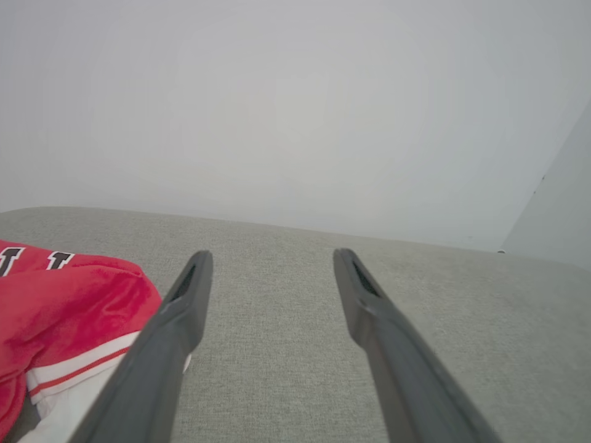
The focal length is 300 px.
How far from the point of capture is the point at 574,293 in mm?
448

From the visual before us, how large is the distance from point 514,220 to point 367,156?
1.449 ft

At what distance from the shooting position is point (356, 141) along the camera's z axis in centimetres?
58.7

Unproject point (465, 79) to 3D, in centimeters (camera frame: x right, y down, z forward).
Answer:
(31.8, -26.5, 57.0)

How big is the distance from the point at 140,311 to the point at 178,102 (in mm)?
393

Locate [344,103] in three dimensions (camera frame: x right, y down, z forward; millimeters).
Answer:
(88, -213, 543)

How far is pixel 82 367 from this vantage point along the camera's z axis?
0.174 m

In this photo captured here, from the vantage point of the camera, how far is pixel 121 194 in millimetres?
547

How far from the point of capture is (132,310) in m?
0.204

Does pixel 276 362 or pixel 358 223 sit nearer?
pixel 276 362

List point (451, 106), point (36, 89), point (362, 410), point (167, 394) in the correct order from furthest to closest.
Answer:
point (451, 106)
point (36, 89)
point (362, 410)
point (167, 394)

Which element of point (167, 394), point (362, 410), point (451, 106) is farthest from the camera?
point (451, 106)

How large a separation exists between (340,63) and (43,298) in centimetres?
51.5

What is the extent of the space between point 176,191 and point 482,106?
61.8 centimetres

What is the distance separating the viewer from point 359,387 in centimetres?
23.9

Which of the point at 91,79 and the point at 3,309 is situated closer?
the point at 3,309

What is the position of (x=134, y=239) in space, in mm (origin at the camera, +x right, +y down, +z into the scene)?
(-198, 22, 359)

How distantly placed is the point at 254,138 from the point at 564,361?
0.508 meters

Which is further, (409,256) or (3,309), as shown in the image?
(409,256)

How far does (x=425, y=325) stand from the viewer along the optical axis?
31.2 centimetres

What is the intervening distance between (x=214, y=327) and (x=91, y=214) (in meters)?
0.275

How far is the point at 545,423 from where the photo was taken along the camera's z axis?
0.247 meters

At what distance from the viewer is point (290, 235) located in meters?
0.430
